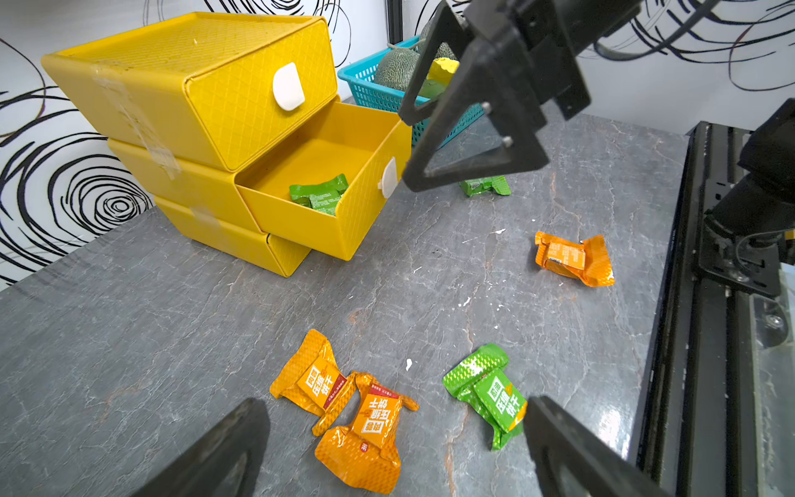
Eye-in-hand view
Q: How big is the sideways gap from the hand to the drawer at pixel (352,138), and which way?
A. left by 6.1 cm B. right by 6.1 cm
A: A
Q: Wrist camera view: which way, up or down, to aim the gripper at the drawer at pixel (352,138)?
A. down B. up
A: B
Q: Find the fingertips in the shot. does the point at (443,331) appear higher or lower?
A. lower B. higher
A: B
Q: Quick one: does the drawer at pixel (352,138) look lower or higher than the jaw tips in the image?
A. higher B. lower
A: A
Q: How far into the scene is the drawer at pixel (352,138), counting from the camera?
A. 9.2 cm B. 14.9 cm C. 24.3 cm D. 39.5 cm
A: D
